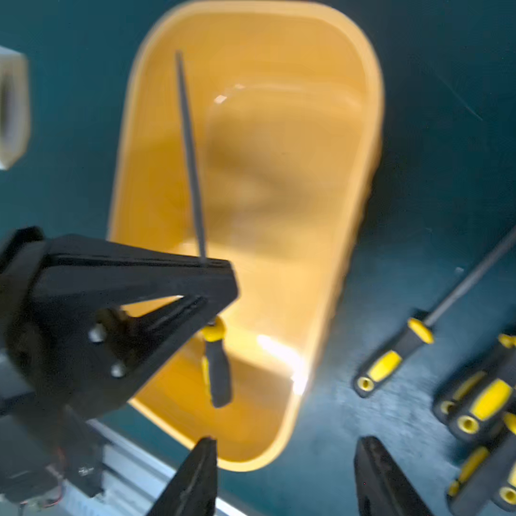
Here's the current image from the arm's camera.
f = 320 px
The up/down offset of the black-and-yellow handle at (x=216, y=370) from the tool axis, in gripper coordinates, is 3.0 centimetres down.
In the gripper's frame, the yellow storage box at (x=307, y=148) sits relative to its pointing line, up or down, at 6.6 centimetres up.
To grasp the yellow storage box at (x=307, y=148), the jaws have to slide right.
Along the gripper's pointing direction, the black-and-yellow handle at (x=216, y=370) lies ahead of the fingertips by 7.3 centimetres.
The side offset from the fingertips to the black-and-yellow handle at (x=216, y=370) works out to 3.1 centimetres to the left.
